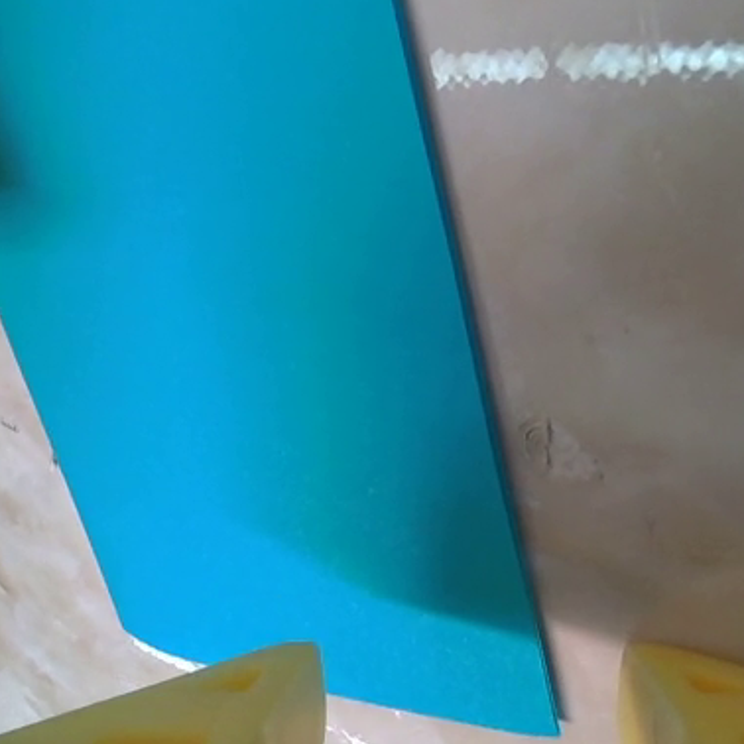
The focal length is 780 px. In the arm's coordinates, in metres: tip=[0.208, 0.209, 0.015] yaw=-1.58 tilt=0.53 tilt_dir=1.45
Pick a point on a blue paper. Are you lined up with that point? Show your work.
Blue paper: pixel (170, 87)
Spot straight below the gripper: (502, 645)
Offset right in the image ~ -0.045 m
Offset up in the image ~ 0.067 m
Image right, in the arm's axes = (cos(yaw), sin(yaw)) = (cos(-1.58), sin(-1.58)) = (-0.009, -1.000)
Image up, in the arm's axes = (-sin(yaw), cos(yaw)) = (1.000, -0.009)
Move = offset right * image right + offset up * image up = -0.045 * (-0.009, -1.000) + 0.067 * (1.000, -0.009) = (0.067, 0.044) m
Target = tip + move = (0.208, 0.209) + (0.067, 0.044) = (0.275, 0.253) m
Distance to move = sqrt(0.067**2 + 0.044**2) = 0.080 m
Lined up (within 0.02 m)? 0.080 >= 0.02, so no
